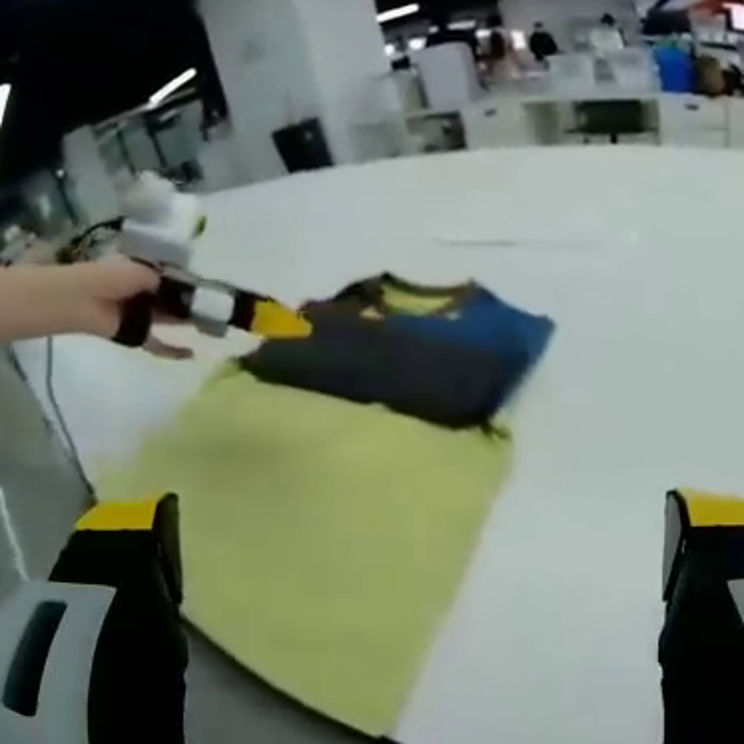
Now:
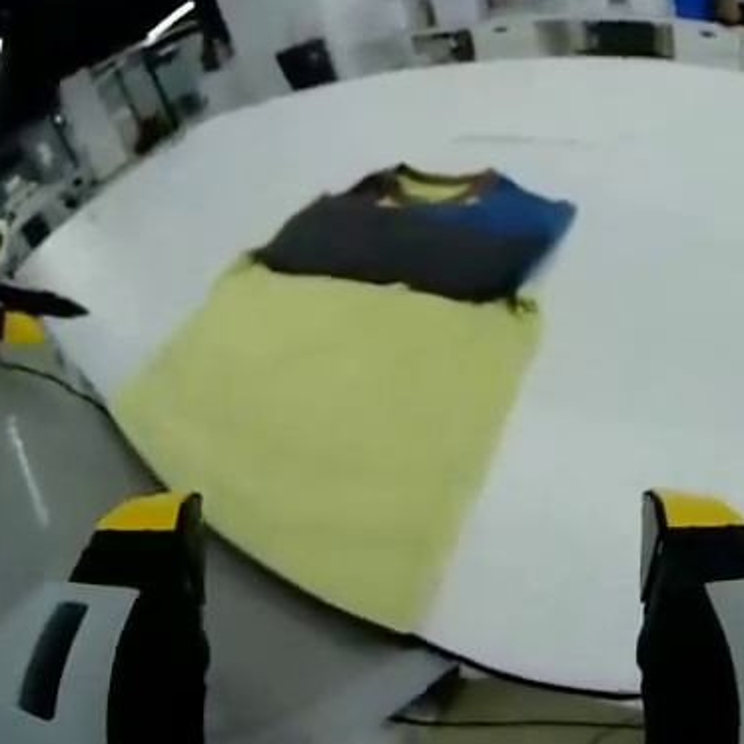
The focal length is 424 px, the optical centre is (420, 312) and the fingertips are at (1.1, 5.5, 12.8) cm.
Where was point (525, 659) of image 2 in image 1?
out of view
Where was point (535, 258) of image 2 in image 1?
[512, 380]
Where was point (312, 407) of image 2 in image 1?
[290, 525]
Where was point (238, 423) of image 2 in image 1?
[218, 531]
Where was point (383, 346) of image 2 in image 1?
[361, 468]
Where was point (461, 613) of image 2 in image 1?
[432, 716]
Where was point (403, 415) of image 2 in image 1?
[378, 539]
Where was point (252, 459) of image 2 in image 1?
[230, 565]
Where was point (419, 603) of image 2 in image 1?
[390, 707]
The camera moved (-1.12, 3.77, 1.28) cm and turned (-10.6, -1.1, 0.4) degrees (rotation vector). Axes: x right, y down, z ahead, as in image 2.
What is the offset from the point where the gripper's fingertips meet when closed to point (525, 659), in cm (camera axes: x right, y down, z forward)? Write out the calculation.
In image 1: out of view, so can't triangulate
Depth by eye ≈ 14.6 cm
Right of the camera ≈ 5.0 cm
Down from the camera ≈ 16.5 cm
Offset = (right, down, depth) - fingertips = (5.0, 16.5, 14.6) - (1.1, 5.5, 12.8) = (3.9, 11.0, 1.8) cm
Between the fingers? no
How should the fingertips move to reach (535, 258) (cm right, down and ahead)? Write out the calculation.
In image 1: (512, 380)
Lens distortion: too large to triangulate
Depth by eye ≈ 34.4 cm
Right of the camera ≈ 9.7 cm
Down from the camera ≈ -4.5 cm
Offset = (right, down, depth) - fingertips = (9.7, -4.5, 34.4) - (1.1, 5.5, 12.8) = (8.6, -10.0, 21.6) cm
Between the fingers? no
